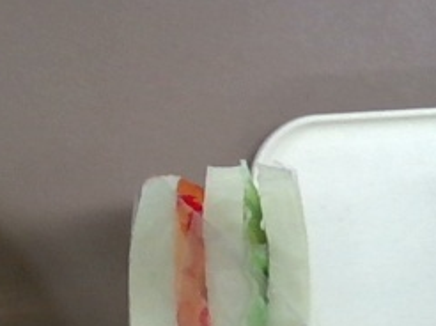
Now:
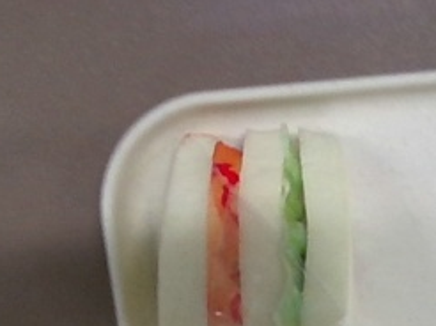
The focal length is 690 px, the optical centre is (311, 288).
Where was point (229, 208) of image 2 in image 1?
moved
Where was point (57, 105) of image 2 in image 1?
[223, 117]
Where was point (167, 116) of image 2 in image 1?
[292, 127]
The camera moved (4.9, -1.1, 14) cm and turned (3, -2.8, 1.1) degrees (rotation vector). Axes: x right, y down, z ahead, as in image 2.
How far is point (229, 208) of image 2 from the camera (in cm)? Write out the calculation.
Same point in image 1: it moved, so can't triangulate
Depth by eye ≈ 16.0 cm
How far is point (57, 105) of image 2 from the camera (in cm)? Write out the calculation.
Same point in image 1: (223, 117)
Lens distortion: small
Without the rotation = (223, 117) rotated by (-3, 2.8, -1.1) degrees = (255, 157)
Shift in x = 255 − 57 = 198 px
Pixels from centre = 255 − 311 = -56 px
Depth = (focal length × move right − pixels from centre × move ahead) ÷ shift = (690 × 4.9 − (-56) × 14) ÷ 198 = (3381 − (-784)) ÷ 198 = 4165 ÷ 198 = 21.0 cm
